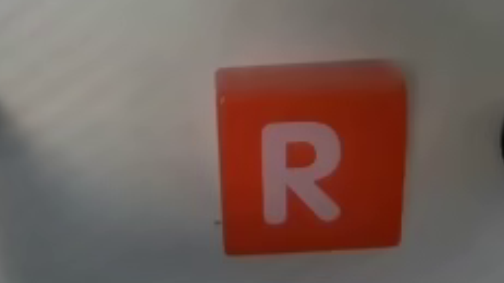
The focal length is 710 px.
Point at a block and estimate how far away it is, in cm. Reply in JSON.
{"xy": [310, 116], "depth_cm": 10.6}
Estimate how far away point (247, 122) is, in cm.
10.6
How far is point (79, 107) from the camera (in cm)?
12.3
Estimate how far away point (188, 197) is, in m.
0.128
